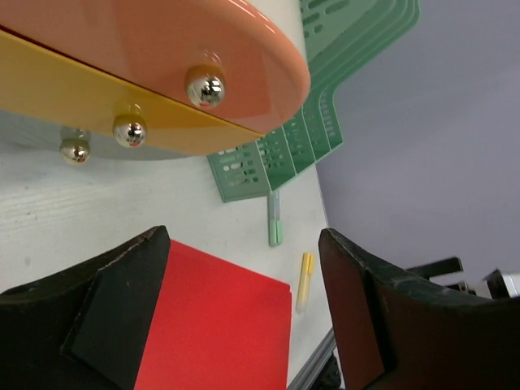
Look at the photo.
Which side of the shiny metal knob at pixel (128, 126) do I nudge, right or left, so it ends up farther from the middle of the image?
right
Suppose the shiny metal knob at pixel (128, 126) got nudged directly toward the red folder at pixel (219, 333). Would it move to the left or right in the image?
right
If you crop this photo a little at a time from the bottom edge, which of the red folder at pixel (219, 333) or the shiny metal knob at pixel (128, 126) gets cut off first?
the red folder
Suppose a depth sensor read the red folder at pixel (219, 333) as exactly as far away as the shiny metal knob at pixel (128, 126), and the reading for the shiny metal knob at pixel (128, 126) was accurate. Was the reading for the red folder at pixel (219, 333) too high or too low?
too low
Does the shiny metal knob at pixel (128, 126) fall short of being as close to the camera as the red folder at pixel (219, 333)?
no
